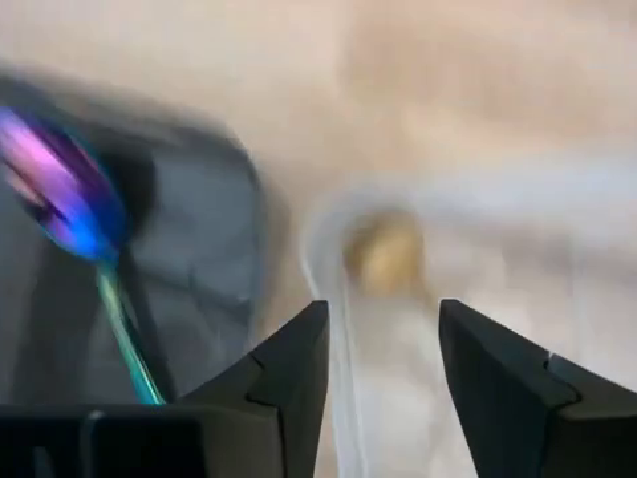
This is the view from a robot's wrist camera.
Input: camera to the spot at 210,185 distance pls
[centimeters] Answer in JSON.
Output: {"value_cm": 22.2}
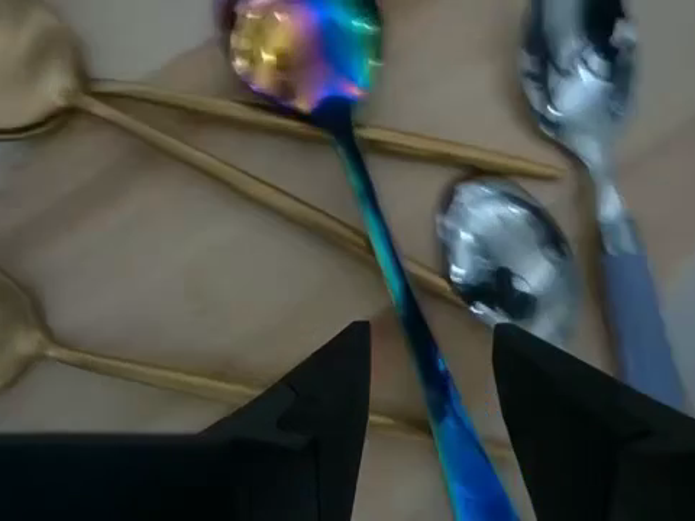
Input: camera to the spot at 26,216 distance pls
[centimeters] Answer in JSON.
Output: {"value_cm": 13.9}
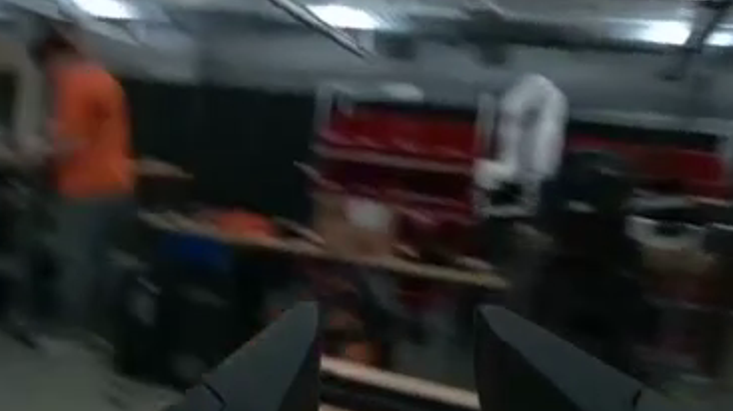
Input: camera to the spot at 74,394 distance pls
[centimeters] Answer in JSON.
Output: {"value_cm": 284.9}
